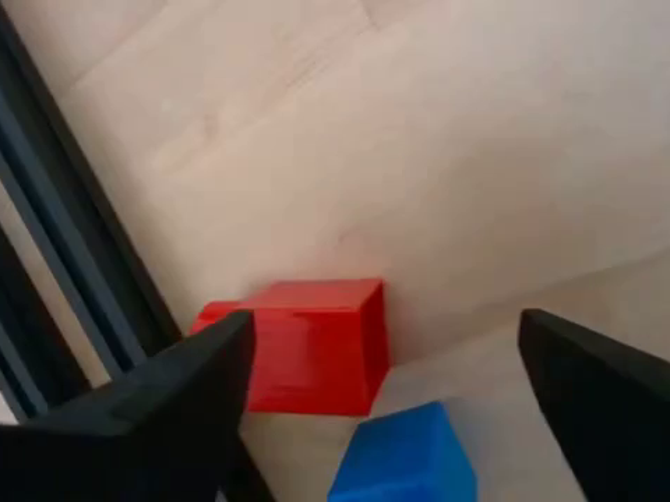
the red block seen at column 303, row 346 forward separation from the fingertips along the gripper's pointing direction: 7 mm
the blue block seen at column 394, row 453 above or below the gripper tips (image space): below
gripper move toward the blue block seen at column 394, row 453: 5 mm right, 42 mm down, 5 mm forward
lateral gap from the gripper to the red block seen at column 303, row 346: 20 mm left
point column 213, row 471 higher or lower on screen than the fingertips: lower
